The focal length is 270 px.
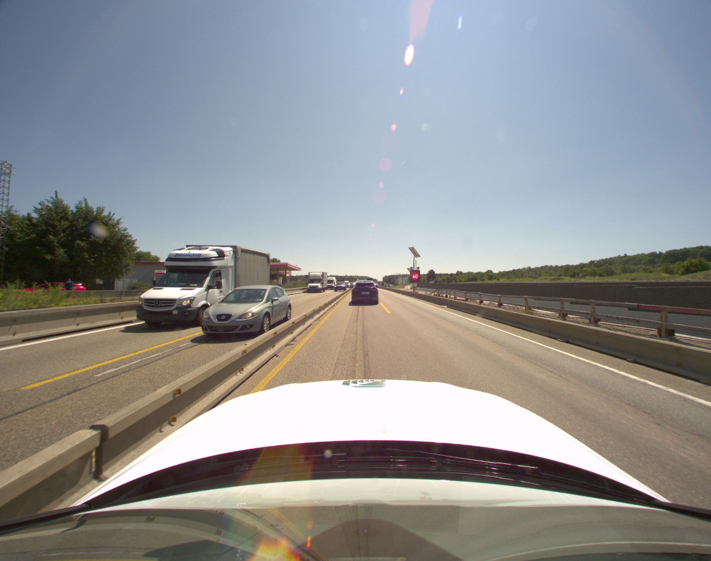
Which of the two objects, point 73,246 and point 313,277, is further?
point 313,277

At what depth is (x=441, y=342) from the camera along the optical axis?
641 cm

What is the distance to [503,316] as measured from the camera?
10137 millimetres

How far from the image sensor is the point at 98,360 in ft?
17.6

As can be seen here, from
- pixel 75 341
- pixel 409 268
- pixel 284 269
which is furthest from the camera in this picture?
pixel 284 269

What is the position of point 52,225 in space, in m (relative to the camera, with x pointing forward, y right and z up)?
(24.66, -28.56, 4.90)

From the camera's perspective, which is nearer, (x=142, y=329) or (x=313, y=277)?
(x=142, y=329)

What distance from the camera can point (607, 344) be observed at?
19.2 ft

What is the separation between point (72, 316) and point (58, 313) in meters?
0.40

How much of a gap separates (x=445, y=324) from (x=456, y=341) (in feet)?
8.70

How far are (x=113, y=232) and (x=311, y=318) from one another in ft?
94.9

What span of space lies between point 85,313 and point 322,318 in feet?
25.4

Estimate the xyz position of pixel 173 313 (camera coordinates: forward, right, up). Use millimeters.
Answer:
(9139, -6425, -1170)

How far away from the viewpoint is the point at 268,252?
1571cm

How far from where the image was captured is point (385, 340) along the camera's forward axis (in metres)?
6.72

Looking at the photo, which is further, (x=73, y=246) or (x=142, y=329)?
(x=73, y=246)

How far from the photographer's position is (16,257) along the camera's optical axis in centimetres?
2499

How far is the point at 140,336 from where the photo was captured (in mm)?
7634

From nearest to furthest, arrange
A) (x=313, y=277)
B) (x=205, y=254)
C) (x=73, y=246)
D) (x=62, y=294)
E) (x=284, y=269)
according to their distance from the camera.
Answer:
(x=205, y=254)
(x=62, y=294)
(x=73, y=246)
(x=313, y=277)
(x=284, y=269)

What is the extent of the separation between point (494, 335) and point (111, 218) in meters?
36.9

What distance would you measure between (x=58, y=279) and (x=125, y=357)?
29.5 meters

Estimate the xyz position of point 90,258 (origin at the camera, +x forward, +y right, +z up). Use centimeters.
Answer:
(2551, -2588, 190)

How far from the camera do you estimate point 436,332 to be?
25.3 ft
